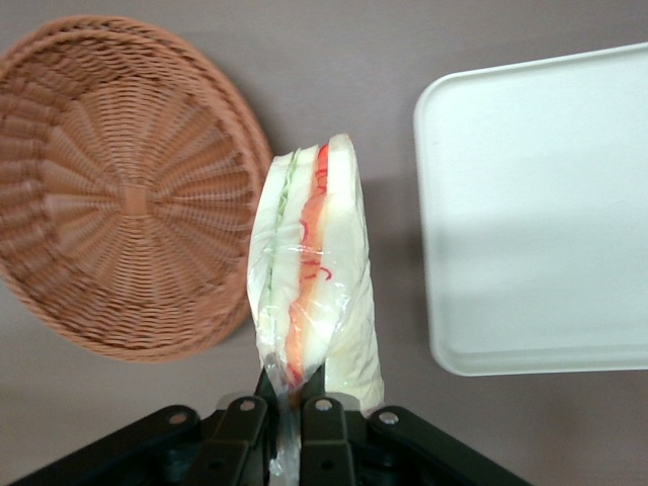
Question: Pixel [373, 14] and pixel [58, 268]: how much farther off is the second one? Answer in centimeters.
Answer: My estimate is 7.2 cm.

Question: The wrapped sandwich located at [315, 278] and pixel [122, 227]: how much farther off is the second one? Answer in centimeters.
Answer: My estimate is 23.2 cm.

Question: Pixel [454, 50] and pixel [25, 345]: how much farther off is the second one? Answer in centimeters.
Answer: My estimate is 13.1 cm.

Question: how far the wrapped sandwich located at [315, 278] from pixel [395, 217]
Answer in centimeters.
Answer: 22.1 cm

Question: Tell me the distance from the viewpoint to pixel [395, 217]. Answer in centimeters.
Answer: About 35.3 cm.

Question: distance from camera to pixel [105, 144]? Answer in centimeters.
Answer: Approximately 36.0 cm.

